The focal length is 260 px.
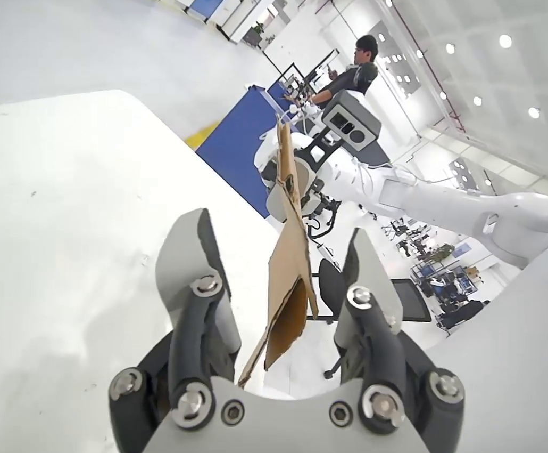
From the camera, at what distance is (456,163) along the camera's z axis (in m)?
6.207

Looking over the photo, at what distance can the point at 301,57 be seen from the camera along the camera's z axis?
21.240ft

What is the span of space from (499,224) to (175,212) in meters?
0.636

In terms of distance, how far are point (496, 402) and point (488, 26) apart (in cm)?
603.1

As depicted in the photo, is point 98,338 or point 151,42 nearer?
point 98,338

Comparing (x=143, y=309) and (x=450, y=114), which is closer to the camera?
(x=143, y=309)

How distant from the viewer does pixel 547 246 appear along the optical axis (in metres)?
0.377

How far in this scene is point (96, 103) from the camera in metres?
0.544

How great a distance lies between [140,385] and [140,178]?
0.517 meters

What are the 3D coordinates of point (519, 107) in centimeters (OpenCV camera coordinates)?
(452.4, -221.7, 428.8)

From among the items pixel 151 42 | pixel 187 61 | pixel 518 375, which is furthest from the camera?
pixel 187 61

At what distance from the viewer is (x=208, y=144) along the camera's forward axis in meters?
1.607

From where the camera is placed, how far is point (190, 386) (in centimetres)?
6.3

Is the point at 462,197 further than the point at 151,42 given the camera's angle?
No

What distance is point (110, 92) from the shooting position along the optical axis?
23.54 inches

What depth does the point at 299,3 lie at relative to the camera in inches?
237.80

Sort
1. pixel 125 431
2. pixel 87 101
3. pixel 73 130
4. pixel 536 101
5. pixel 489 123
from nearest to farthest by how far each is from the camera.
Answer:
pixel 125 431 → pixel 73 130 → pixel 87 101 → pixel 536 101 → pixel 489 123

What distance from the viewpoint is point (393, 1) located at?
566.6 centimetres

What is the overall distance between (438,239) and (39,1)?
7034 mm

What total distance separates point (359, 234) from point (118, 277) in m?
0.363

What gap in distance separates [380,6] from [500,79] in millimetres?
3359

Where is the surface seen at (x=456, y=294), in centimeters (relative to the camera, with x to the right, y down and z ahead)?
(376.3, 139.4, 495.5)

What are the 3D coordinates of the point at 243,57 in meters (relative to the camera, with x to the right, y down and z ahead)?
(-0.697, -3.906, 5.939)
